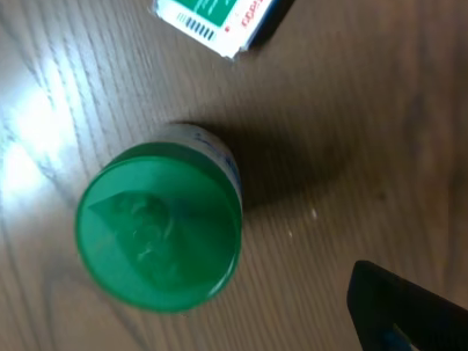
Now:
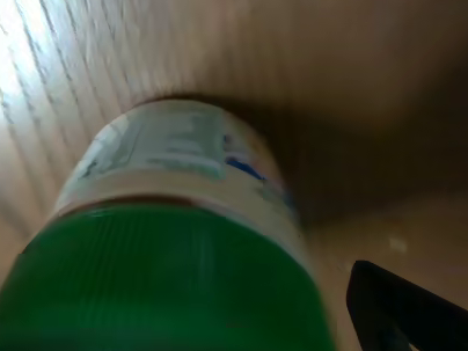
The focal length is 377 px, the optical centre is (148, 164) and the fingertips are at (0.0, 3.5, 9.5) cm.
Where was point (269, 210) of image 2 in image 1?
[215, 156]
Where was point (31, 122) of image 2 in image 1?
[91, 144]
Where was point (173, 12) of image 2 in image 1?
[167, 82]
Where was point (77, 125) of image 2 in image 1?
[117, 144]
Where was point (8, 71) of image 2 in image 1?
[81, 116]
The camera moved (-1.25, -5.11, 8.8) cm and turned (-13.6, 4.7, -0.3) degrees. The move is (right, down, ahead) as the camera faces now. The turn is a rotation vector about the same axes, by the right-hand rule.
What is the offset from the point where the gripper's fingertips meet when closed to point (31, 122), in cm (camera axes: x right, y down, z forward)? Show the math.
Match in image 1: (91, 144)
Lens distortion: small
Corrected for the turn = (91, 144) rotated by (13.6, -4.7, 0.3) degrees = (56, 50)
Parallax in y = 50 - 122 = -72 px
Pixels from centre = 50 - 164 = -114 px
Depth = (focal length × move down - pixels from centre × move ahead) / parallax = (377 × (-5.11) - (-114) × 8.8) / (-72) = (-1926.47 - (-1003.2)) / (-72) = -923.27 / (-72) = 12.8 cm
Right of the camera = (x - centre x) × depth / focal length = (31 - 148) × 12.8 / 377 = -4.0 cm
Down from the camera = (y - centre y) × depth / focal length = (122 - 164) × 12.8 / 377 = -1.4 cm
From the fingertips = (right, down, depth) - fingertips = (-4.0, -1.4, 12.8) - (0.0, 3.5, 9.5) = (-4.0, -4.9, 3.3) cm
If I closed now, would that point be between the fingertips? no
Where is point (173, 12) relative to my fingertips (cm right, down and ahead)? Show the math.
Match in image 1: (167, 82)
Lens distortion: small
Corrected for the turn = (167, 82) rotated by (13.6, -4.7, 0.3) degrees = (137, -19)
Parallax in x = 137 - 173 = -36 px
Pixels from centre = 137 - 148 = -11 px
Depth = (focal length × move right - pixels from centre × move ahead) / parallax = (377 × (-1.25) - (-11) × 8.8) / (-36) = (-471.25 - (-96.8)) / (-36) = -374.45 / (-36) = 10.4 cm
Right of the camera = (x - centre x) × depth / focal length = (173 - 148) × 10.4 / 377 = 0.7 cm
Down from the camera = (y - centre y) × depth / focal length = (12 - 164) × 10.4 / 377 = -4.2 cm
From the fingertips = (right, down, depth) - fingertips = (0.7, -4.2, 10.4) - (0.0, 3.5, 9.5) = (0.7, -7.7, 0.9) cm
If I closed now, would that point be between the fingertips? no
